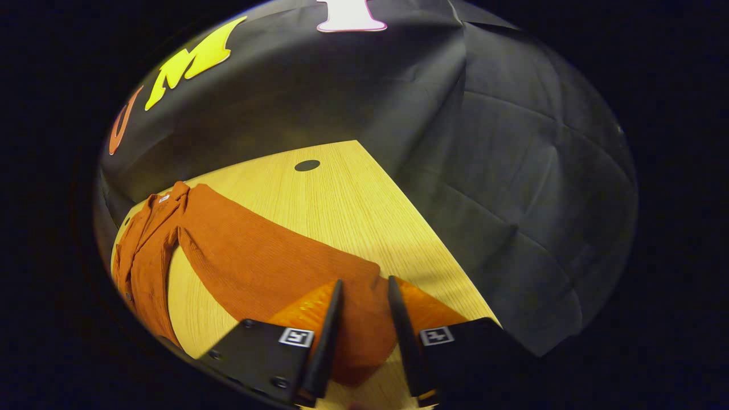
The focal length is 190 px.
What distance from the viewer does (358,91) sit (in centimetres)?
37.1

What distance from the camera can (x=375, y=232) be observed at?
0.644 feet

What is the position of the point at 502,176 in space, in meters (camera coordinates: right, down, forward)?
(0.386, -0.107, 0.402)

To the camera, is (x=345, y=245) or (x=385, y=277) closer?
(x=385, y=277)

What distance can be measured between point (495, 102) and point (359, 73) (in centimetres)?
37.5

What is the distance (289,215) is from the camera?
22.4 centimetres

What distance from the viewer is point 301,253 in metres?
0.172

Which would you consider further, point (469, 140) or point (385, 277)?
point (469, 140)

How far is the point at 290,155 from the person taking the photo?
16.41 inches

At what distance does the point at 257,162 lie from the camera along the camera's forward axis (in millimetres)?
411

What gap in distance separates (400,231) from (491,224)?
1.485 feet

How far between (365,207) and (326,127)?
1.094 ft

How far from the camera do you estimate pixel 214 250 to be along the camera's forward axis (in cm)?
16.4

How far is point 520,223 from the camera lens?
1.261 ft

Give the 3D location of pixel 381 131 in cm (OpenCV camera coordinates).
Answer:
(4.7, -24.9, 46.8)

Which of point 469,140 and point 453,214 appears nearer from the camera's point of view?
point 469,140

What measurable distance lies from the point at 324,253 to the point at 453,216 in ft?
1.784

